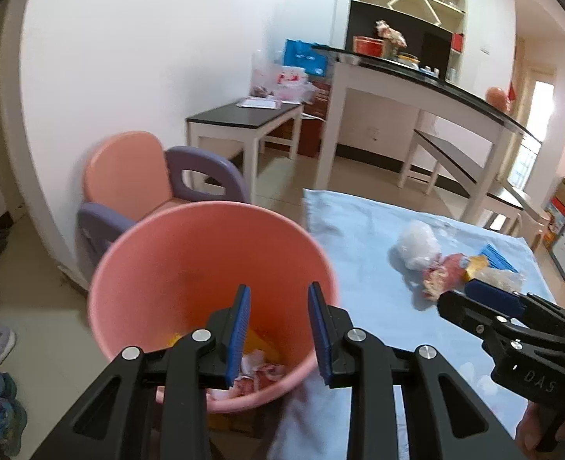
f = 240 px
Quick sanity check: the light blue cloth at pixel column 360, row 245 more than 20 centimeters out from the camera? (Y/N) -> Y.
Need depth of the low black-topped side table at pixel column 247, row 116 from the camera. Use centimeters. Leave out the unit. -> 92.5
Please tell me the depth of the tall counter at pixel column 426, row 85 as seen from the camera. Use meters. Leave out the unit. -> 0.519
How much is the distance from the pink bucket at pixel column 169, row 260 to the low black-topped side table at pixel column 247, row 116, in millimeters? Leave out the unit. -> 828
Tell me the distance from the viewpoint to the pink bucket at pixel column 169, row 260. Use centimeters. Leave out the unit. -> 27.7
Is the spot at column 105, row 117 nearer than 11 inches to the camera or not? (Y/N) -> N.
